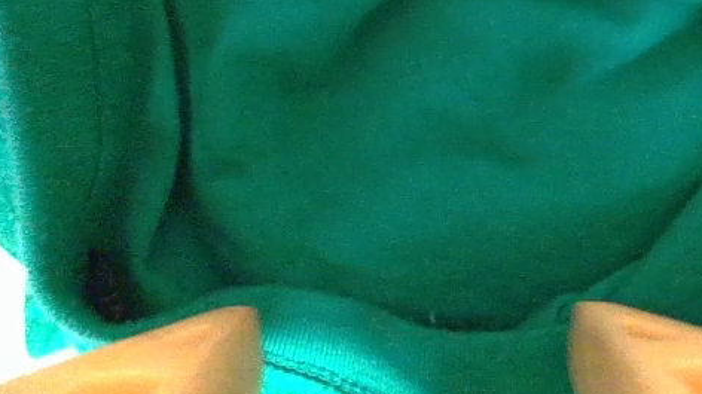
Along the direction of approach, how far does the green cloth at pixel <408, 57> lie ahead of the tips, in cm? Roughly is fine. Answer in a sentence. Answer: Moving straight along its axis, the tool tip reaches the level of the green cloth at pixel <408, 57> after 4cm.
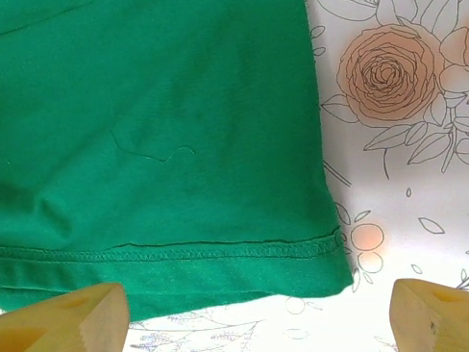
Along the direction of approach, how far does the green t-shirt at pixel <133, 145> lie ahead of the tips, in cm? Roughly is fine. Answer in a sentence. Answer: Moving straight along its axis, the tool tip reaches the level of the green t-shirt at pixel <133, 145> after 9cm.
